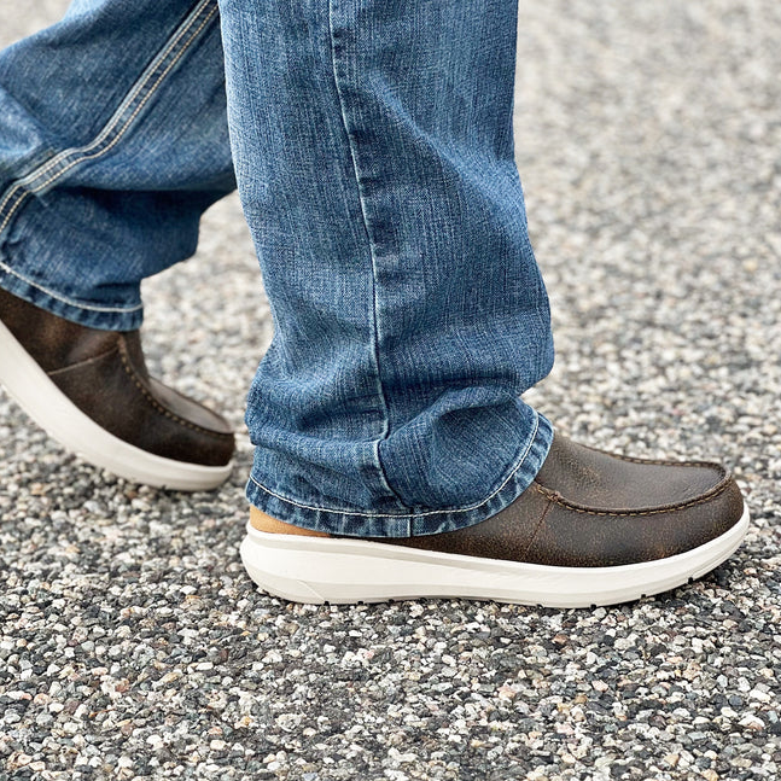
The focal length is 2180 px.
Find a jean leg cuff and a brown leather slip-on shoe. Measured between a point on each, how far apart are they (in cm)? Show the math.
Jean leg cuff: pixel (414, 514), depth ~ 128.2 cm
Brown leather slip-on shoe: pixel (529, 540), depth ~ 128.9 cm
Gap across the image ~ 7.0 cm
Depth gap = 128.9 - 128.2 = 0.7 cm
Straight-line distance = sqrt(gap across the image**2 + depth gap**2) = sqrt(7.0**2 + 0.7**2) = 7.0 cm
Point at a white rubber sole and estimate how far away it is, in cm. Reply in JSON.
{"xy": [460, 576], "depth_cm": 130.4}
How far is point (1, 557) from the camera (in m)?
1.39
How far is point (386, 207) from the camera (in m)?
1.18
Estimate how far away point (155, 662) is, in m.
1.28
